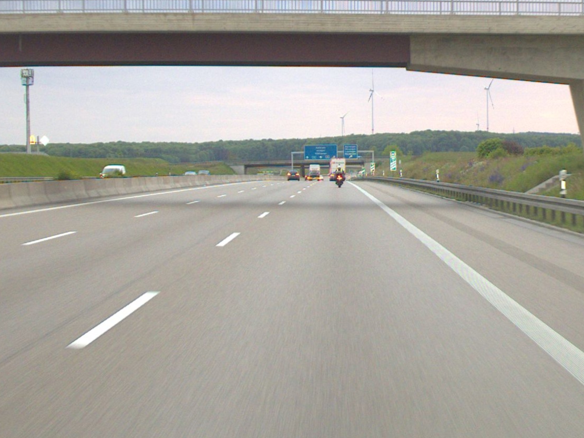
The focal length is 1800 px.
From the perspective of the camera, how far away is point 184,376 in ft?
42.2

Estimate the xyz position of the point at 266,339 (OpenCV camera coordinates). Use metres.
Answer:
(-0.22, 1.03, 15.44)

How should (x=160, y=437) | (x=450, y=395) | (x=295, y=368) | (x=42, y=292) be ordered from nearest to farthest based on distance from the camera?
(x=160, y=437) → (x=450, y=395) → (x=295, y=368) → (x=42, y=292)

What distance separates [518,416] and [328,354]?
3.45 m

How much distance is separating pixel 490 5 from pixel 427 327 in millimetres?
50638

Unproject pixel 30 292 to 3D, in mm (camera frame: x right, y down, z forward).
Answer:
(-2984, 829, 20660)

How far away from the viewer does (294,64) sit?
71.6 m

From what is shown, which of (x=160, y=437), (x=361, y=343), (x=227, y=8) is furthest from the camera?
(x=227, y=8)

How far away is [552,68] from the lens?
67271 millimetres

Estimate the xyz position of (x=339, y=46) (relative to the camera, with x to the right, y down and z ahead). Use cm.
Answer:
(181, -645, 6761)

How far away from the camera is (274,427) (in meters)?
10.3

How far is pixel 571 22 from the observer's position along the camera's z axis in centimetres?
6584

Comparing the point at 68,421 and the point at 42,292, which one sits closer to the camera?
the point at 68,421

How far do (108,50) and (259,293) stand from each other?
4805 cm

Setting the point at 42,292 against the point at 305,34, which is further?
the point at 305,34

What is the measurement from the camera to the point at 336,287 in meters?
21.8

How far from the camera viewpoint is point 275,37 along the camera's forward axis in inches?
2664

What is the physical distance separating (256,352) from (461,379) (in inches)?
89.1

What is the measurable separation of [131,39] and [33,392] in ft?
186

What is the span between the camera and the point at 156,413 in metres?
11.0

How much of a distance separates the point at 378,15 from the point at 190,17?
691cm

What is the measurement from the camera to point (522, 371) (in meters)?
13.2

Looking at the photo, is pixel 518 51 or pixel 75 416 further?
pixel 518 51
